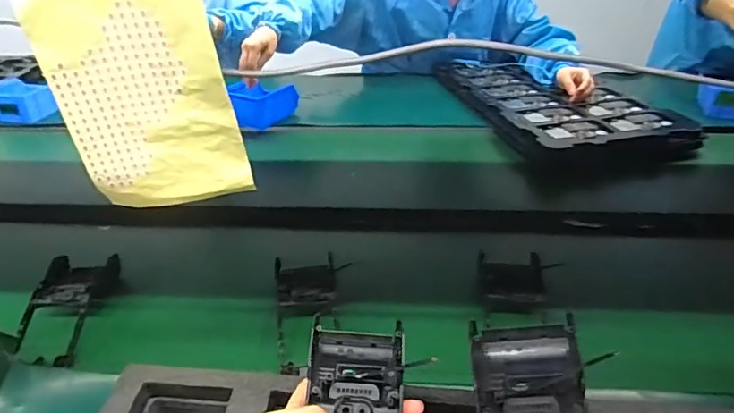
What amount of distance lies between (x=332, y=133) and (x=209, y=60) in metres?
0.723

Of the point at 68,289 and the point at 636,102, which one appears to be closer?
the point at 68,289

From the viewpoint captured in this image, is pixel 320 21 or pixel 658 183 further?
pixel 320 21

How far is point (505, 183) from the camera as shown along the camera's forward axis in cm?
95.9

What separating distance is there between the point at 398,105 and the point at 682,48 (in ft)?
2.418

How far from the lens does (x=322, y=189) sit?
102.3 cm

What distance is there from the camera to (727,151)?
3.605 ft

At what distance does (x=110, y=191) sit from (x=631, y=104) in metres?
1.050

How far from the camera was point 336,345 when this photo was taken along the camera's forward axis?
449mm

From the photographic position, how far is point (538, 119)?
1.017 metres

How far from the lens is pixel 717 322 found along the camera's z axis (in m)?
0.586

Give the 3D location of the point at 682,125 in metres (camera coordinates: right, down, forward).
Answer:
(0.591, -0.152, 0.968)

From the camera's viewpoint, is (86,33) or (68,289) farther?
(68,289)

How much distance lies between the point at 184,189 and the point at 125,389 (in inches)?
7.25

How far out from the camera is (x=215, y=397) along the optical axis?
459 mm

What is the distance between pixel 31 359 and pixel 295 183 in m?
0.536

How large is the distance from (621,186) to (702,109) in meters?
0.389

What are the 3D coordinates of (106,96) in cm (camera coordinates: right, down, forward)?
(-19.0, -8.0, 37.7)

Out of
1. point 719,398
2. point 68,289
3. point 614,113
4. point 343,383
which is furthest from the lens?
point 614,113

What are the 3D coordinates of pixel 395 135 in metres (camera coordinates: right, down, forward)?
(0.059, -0.148, 1.075)

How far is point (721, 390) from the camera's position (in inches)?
20.56

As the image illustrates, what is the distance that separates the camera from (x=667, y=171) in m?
0.956

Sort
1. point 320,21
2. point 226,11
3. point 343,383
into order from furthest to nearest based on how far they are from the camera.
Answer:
point 226,11 > point 320,21 > point 343,383
